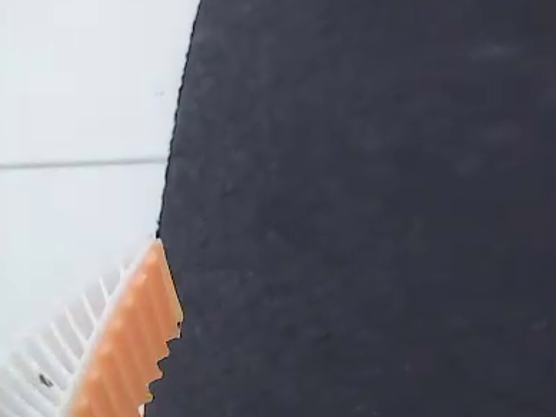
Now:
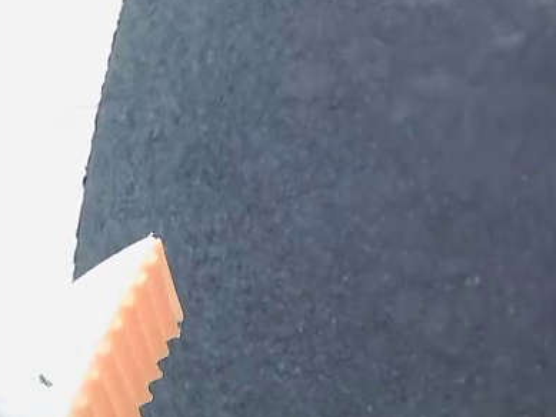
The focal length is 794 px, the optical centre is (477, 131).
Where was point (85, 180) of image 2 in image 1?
[158, 234]
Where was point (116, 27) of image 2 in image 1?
[181, 83]
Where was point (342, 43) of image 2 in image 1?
[407, 98]
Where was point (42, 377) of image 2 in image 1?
on the gripper
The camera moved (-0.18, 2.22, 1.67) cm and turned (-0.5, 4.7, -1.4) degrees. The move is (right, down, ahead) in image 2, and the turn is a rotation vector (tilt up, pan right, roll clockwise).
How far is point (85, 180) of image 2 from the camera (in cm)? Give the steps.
Match in image 1: (158, 234)
Lens distortion: too large to triangulate
Depth by eye: about 36.0 cm
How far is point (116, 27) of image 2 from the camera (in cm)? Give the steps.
Match in image 1: (181, 83)
Lens distortion: too large to triangulate
Depth by eye: about 40.1 cm
